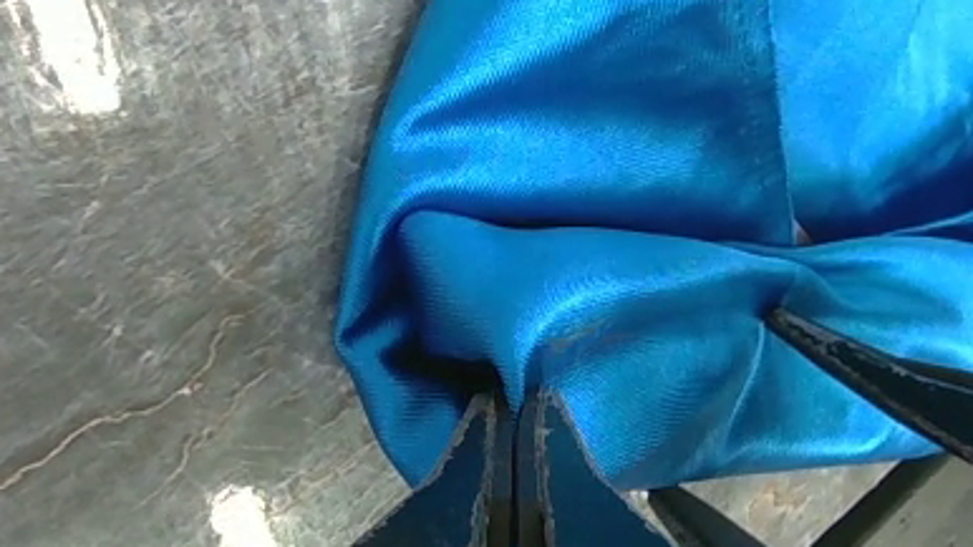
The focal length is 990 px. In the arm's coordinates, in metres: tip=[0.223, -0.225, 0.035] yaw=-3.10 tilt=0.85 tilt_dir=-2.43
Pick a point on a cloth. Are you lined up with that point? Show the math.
Cloth: at (742, 61)
Spot straight below the gripper: (453, 378)
Error right in the image ≈ 0.077 m
Error up in the image ≈ 0.041 m
Image right, in the arm's axes = (cos(yaw), sin(yaw)) = (cos(-3.10), sin(-3.10)) = (-0.999, -0.042)
Image up, in the arm's axes = (-sin(yaw), cos(yaw)) = (0.042, -0.999)
Move = error right × image right + error up × image up = 0.077 × (-0.999, -0.042) + 0.041 × (0.042, -0.999) = (-0.075, -0.044) m
Goal = tip + move = (0.223, -0.225) + (-0.075, -0.044) = (0.148, -0.269) m
Length of the move = √((-0.075)² + (-0.044)²) = 0.087 m
Lined up (within 0.02 m)? 0.087 ≥ 0.02, so no
